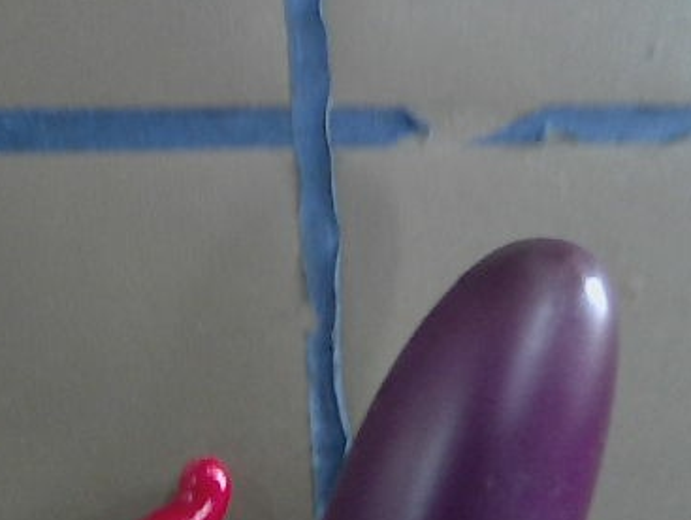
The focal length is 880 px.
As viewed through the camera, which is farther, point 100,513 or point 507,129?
point 507,129

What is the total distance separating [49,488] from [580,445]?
0.347 ft

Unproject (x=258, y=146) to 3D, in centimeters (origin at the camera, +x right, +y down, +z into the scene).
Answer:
(-1.9, -2.5, 19.1)

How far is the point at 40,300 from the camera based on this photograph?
17.8cm

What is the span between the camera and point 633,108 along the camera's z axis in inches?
8.20

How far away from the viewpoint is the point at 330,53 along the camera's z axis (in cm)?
19.6

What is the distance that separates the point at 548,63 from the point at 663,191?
1.60 inches

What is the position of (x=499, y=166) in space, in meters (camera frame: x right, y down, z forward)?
(0.035, -0.021, 0.200)

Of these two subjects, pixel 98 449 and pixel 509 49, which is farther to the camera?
pixel 509 49

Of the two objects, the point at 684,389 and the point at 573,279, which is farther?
the point at 684,389

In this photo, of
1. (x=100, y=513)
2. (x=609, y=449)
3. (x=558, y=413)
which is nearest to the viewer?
(x=558, y=413)

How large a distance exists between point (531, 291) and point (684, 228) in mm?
88

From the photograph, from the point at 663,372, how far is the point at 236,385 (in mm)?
99

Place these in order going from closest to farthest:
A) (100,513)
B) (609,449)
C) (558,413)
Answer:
(558,413), (100,513), (609,449)

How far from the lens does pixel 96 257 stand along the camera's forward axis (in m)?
0.181

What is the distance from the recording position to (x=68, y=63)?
18.4 cm

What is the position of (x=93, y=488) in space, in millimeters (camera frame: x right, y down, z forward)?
(-51, 46, 177)

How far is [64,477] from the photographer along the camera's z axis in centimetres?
17.6

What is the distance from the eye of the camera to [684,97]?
0.693 feet

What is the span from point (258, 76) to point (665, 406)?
119mm

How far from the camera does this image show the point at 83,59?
0.608ft

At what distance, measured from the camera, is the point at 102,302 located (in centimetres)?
18.1

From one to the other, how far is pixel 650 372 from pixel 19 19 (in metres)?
0.160
